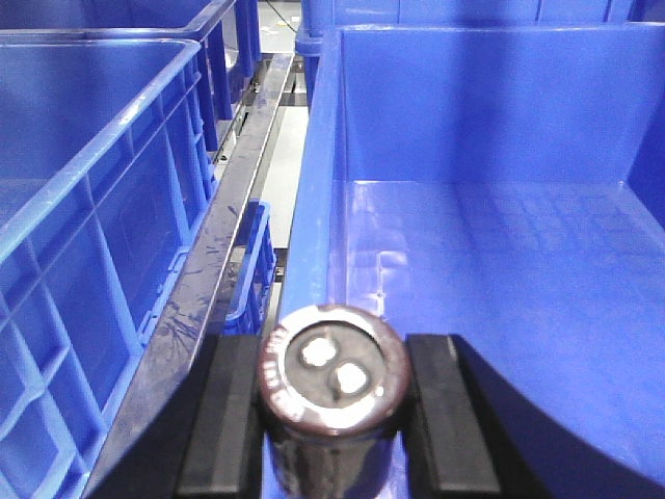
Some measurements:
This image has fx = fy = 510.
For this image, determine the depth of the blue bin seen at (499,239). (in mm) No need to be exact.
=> 487 millimetres
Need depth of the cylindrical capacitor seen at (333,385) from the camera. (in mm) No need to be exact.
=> 94 millimetres
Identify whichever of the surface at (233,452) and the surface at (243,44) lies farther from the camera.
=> The surface at (243,44)
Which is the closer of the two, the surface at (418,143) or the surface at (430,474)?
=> The surface at (430,474)
